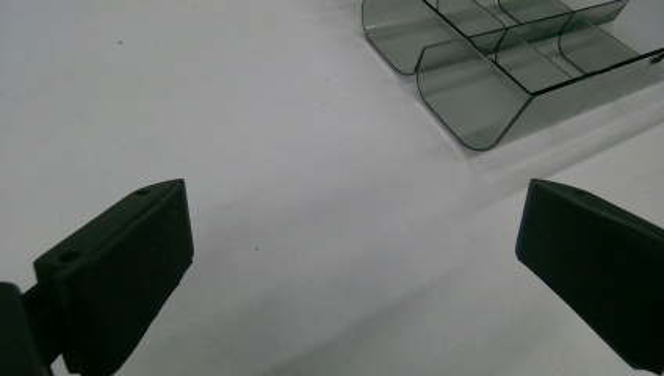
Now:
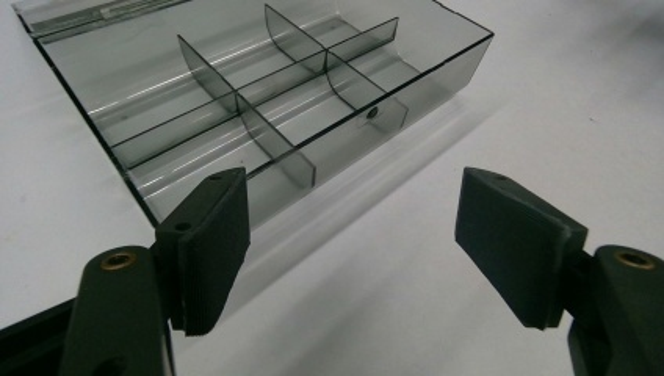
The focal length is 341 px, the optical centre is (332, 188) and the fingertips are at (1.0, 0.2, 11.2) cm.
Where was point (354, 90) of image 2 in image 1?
[587, 53]
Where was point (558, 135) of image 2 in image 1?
out of view
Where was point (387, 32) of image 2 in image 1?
[614, 10]
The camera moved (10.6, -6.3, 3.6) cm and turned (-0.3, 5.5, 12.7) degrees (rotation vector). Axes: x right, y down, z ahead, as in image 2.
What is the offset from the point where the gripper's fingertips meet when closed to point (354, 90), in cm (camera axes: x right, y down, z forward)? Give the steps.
Same point in image 1: (587, 53)
Lens distortion: small
With the camera's turn undone = (587, 53) rotated by (0.3, -5.5, -12.7) degrees = (507, 13)
Disparity in x = 507 - 354 = 153 px
Pixels from centre = 507 - 332 = 175 px
Depth = (focal length * move right - pixels from centre * move ahead) / disparity = (341 * 10.6 - 175 * 3.6) / 153 = (3614.6 - 630) / 153 = 2984.6 / 153 = 19.5 cm
Right of the camera = (x - centre x) * depth / focal length = (354 - 332) * 19.5 / 341 = 1.3 cm
Down from the camera = (y - centre y) * depth / focal length = (90 - 188) * 19.5 / 341 = -5.6 cm
From the fingertips = (right, down, depth) - fingertips = (1.3, -5.6, 19.5) - (1.0, 0.2, 11.2) = (0.3, -5.8, 8.3) cm
Between the fingers? no
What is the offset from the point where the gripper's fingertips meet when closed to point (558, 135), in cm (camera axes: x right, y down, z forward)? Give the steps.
Same point in image 1: out of view, so can't triangulate
Depth ≈ 19.9 cm
Right of the camera = (x - centre x) * depth / focal length = (558 - 332) * 19.9 / 341 = 13.2 cm
Down from the camera = (y - centre y) * depth / focal length = (135 - 188) * 19.9 / 341 = -3.1 cm
From the fingertips = (right, down, depth) - fingertips = (13.2, -3.1, 19.9) - (1.0, 0.2, 11.2) = (12.2, -3.3, 8.7) cm
Between the fingers? no
